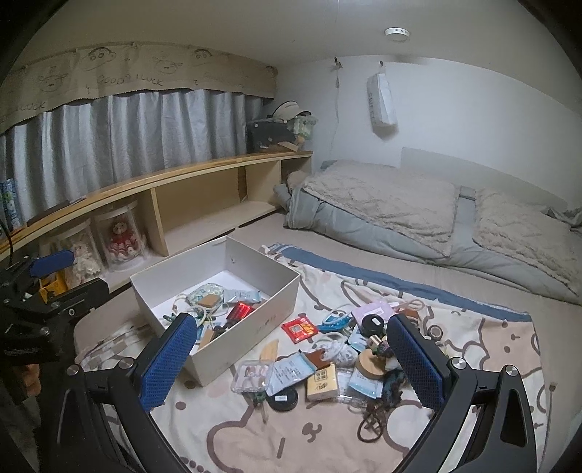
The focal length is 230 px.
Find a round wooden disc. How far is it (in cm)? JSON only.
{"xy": [370, 364], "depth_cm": 35.5}
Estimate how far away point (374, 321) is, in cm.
42.8
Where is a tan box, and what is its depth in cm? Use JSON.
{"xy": [322, 385], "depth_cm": 32.4}
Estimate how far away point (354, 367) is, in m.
0.371
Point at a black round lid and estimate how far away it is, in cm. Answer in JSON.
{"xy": [282, 394], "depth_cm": 32.4}
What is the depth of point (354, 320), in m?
0.464
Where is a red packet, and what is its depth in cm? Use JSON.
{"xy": [299, 327], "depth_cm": 49.0}
